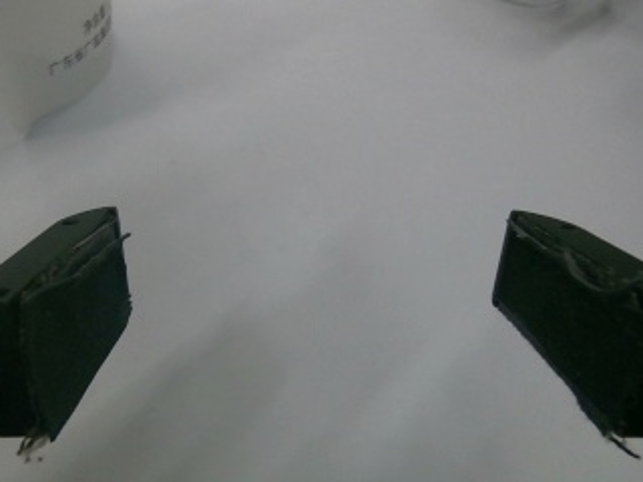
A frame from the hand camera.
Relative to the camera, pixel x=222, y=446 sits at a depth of 4.8 in.
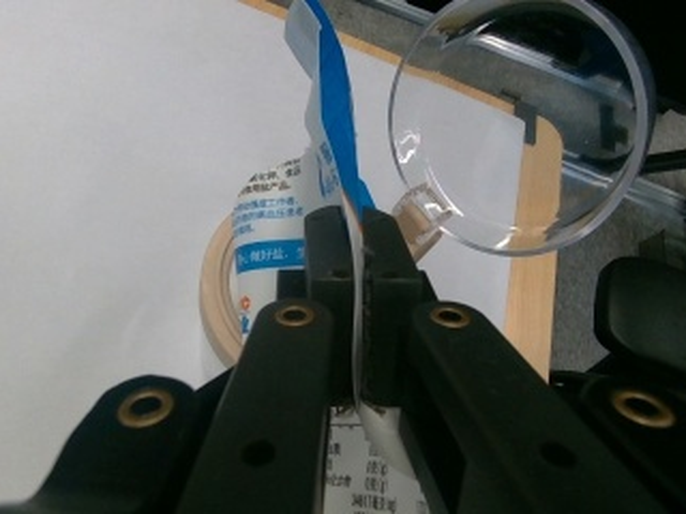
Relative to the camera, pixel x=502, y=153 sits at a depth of 14.0 in.
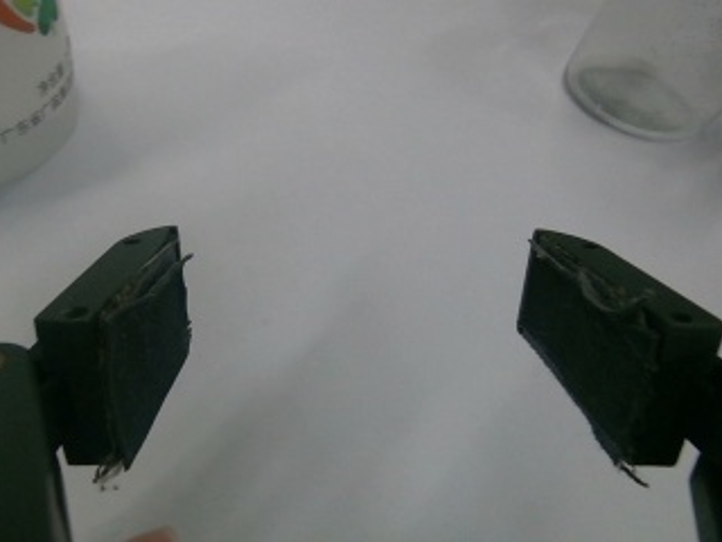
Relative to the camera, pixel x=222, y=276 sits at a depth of 6.7 in.
